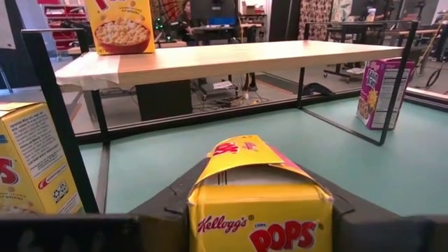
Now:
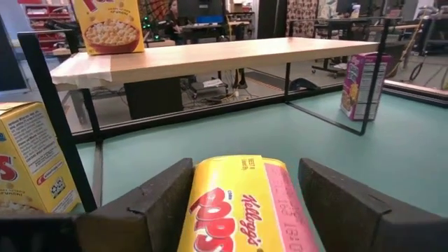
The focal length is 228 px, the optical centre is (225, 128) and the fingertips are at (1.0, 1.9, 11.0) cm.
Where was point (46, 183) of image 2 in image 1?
[48, 187]
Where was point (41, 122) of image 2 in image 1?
[46, 123]
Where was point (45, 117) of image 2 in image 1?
[49, 119]
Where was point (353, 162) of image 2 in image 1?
[372, 175]
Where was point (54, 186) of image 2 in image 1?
[56, 190]
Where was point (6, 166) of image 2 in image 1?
[7, 169]
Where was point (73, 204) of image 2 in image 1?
[76, 209]
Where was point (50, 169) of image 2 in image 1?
[52, 172]
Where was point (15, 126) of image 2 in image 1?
[17, 128]
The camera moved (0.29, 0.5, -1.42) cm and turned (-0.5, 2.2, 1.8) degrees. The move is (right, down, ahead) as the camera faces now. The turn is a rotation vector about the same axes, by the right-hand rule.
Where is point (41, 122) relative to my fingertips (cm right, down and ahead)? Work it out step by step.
In image 1: (46, 123)
Lens distortion: small
Without the rotation = (46, 123) rotated by (0.5, -2.2, -1.8) degrees = (31, 127)
Shift in x = 31 - 41 = -10 px
Pixels from centre = 31 - 225 = -194 px
Depth = (focal length * move right - pixels from centre * move ahead) / shift = (228 * 0.29 - (-194) * (-1.42)) / (-10) = (66.12 - 275.48) / (-10) = -209.36 / (-10) = 20.9 cm
Right of the camera ~ -17.2 cm
Down from the camera ~ -0.6 cm
Offset = (right, down, depth) - fingertips = (-17.2, -0.6, 20.9) - (1.0, 1.9, 11.0) = (-18.2, -2.5, 9.9) cm
Is that point where the fingertips would close? no
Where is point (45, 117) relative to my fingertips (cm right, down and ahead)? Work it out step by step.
In image 1: (49, 119)
Lens distortion: small, but the parallax is too slight for a reliable depth
Depth ~ 21.3 cm
Right of the camera ~ -17.2 cm
Down from the camera ~ -1.0 cm
Offset = (right, down, depth) - fingertips = (-17.2, -1.0, 21.3) - (1.0, 1.9, 11.0) = (-18.2, -2.9, 10.3) cm
Is that point where the fingertips would close? no
